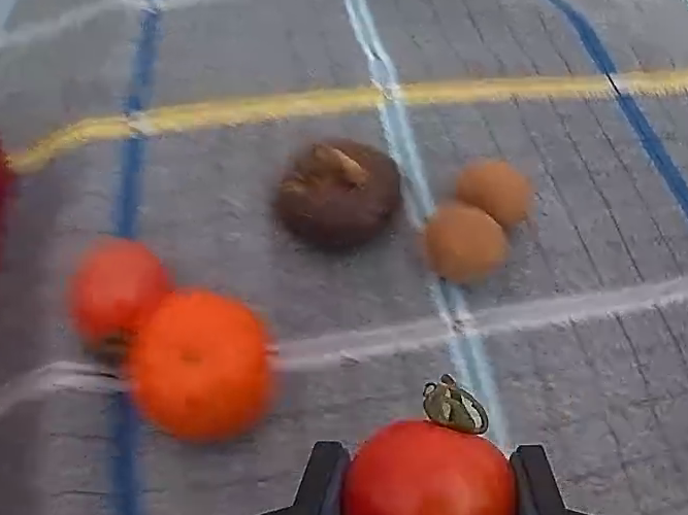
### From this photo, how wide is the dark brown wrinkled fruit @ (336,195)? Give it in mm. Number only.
39

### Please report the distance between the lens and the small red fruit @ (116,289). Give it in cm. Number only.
15.9

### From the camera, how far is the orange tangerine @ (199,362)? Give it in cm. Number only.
14.8

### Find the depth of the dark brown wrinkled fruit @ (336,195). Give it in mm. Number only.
191

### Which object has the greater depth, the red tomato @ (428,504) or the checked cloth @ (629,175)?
checked cloth

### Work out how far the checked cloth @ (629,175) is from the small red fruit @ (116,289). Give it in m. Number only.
0.189

